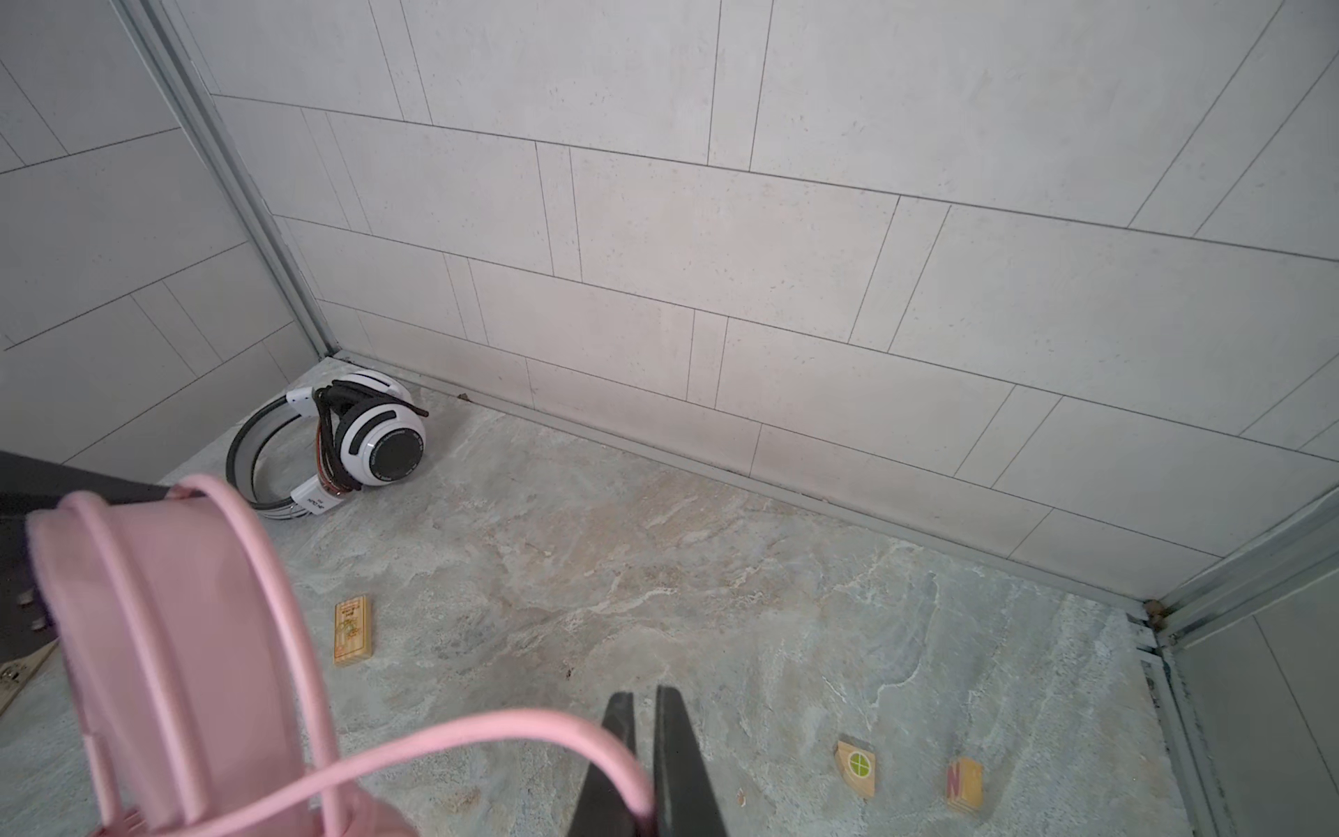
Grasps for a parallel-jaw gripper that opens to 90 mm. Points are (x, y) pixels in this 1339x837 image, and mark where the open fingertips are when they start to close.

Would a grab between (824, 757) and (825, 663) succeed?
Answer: No

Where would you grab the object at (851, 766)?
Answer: [[830, 730], [879, 808]]

